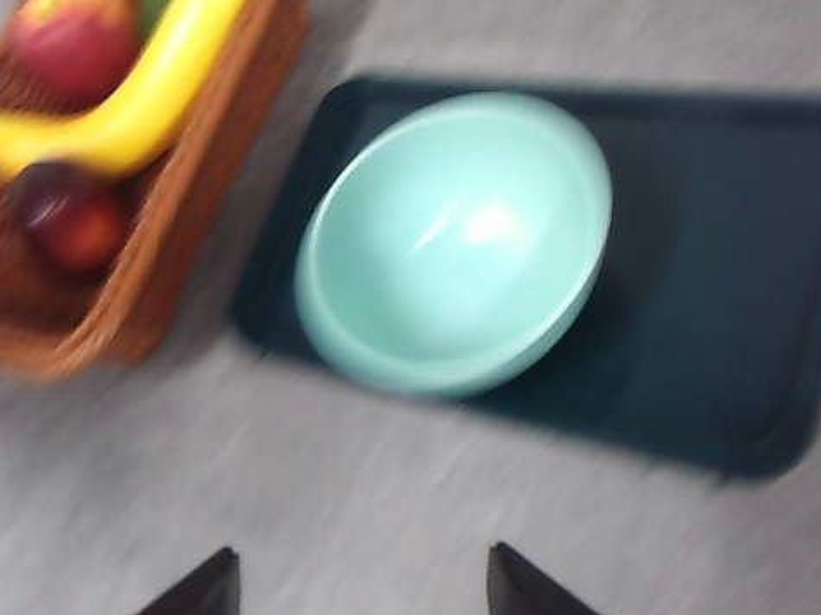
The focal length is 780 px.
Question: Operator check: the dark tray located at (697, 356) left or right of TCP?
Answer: Right

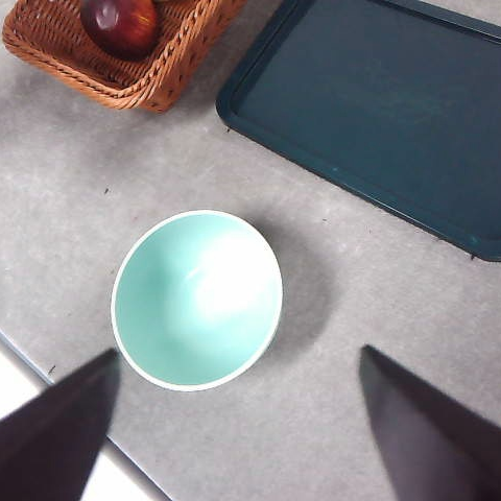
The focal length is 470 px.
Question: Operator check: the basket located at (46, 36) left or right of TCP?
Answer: Left

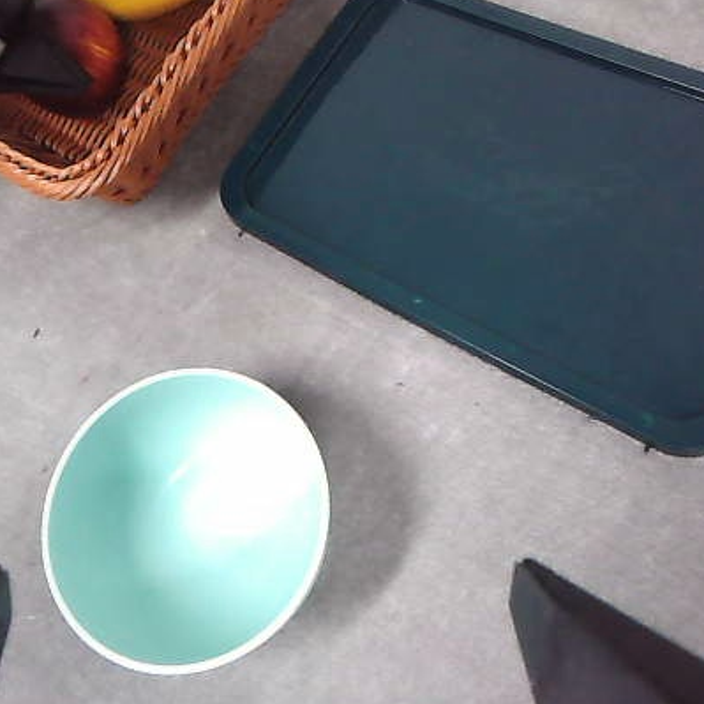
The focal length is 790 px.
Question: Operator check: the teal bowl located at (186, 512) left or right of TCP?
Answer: Left

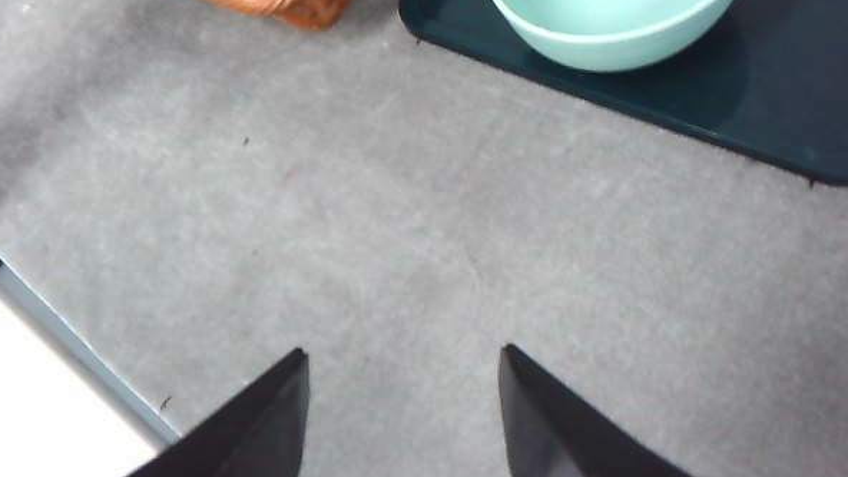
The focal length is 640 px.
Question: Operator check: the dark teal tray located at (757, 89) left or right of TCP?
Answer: Right

